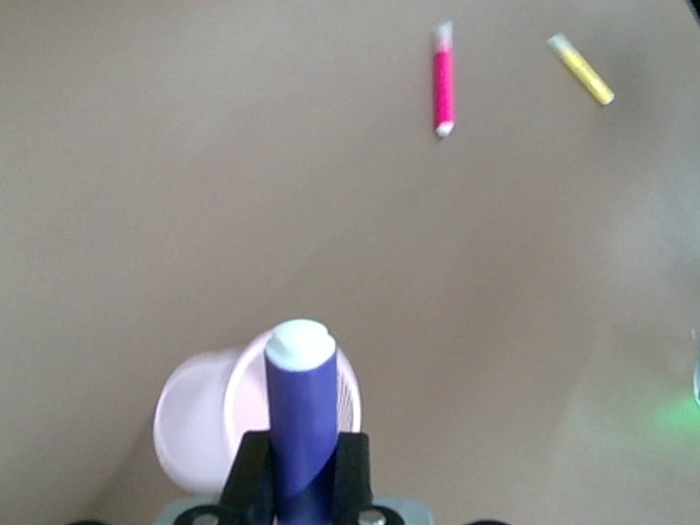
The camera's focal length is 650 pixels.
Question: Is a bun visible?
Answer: Nope.

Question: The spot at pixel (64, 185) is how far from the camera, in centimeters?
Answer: 38.7 centimetres.

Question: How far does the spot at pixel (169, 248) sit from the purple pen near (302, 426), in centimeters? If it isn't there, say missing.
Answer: 29.4 centimetres.

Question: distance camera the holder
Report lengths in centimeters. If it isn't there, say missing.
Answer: 37.6 centimetres.

